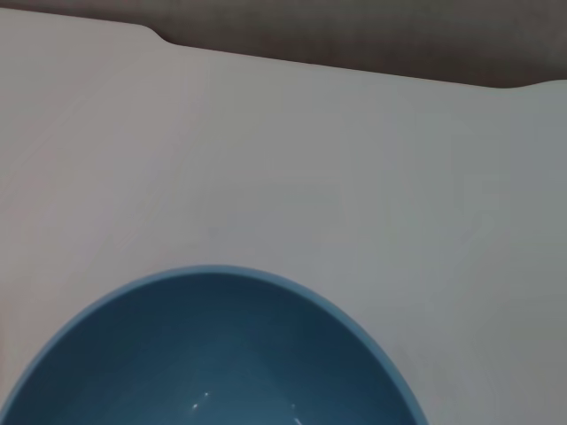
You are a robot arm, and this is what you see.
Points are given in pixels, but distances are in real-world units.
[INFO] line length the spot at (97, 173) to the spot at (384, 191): 22.6 centimeters
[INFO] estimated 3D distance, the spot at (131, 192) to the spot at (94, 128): 9.4 centimeters
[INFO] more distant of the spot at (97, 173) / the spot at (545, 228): the spot at (97, 173)
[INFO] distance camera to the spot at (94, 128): 46.9 centimeters
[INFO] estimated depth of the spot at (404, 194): 38.3 centimeters
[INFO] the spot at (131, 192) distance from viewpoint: 41.2 centimeters
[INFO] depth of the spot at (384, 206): 37.7 centimeters
